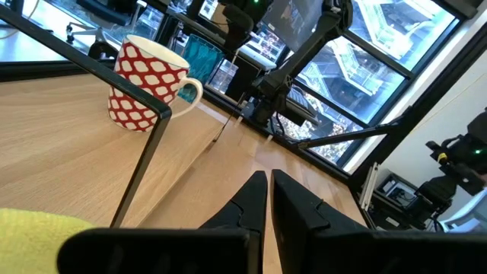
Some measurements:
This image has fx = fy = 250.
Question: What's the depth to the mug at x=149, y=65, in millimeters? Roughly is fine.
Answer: 267 millimetres

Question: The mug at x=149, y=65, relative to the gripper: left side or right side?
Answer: left

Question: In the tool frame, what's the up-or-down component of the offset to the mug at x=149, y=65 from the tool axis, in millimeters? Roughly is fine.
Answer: 40 millimetres up

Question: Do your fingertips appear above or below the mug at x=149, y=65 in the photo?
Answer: below

